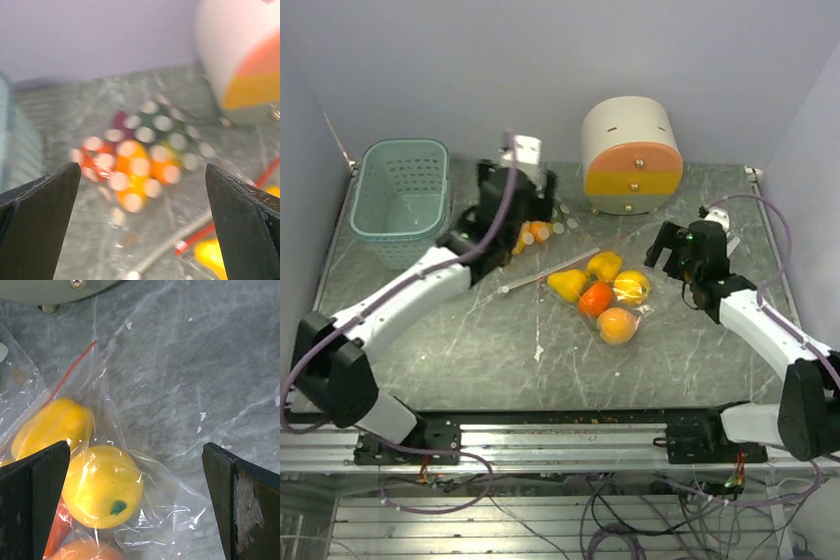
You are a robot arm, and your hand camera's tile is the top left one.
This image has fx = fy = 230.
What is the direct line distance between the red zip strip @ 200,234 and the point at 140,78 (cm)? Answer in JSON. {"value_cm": 36.8}
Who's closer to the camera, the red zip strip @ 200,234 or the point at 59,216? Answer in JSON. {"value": "point at 59,216"}
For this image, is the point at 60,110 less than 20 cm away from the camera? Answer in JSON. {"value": false}
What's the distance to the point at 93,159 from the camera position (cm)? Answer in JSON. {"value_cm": 38.3}
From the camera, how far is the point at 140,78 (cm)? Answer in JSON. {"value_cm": 55.1}
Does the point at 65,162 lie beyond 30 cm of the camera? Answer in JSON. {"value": true}
